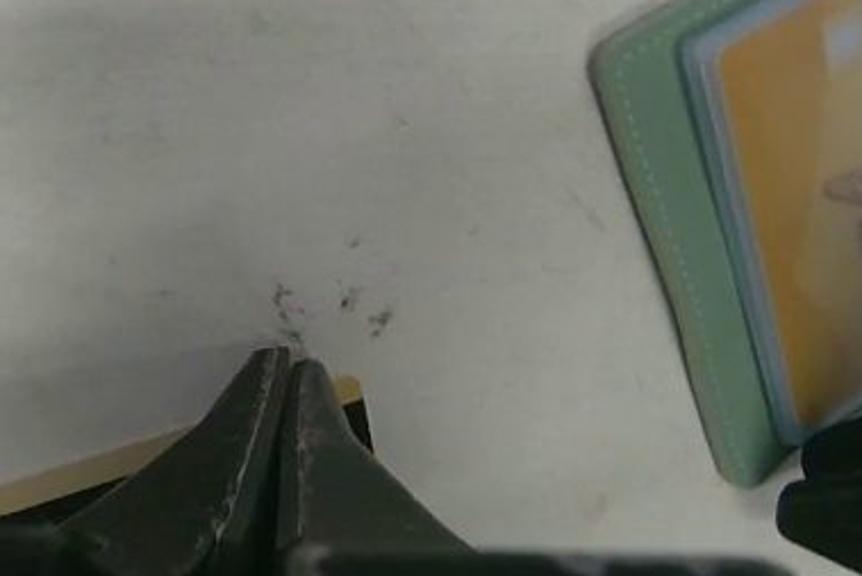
Would the gold credit card at pixel (847, 114) have to move rightward in the picture to reach its centre?

no

If this photo were placed immediately to the right of another photo, would the gold credit card at pixel (847, 114) be closer to the join than to this photo's outer edge?

no

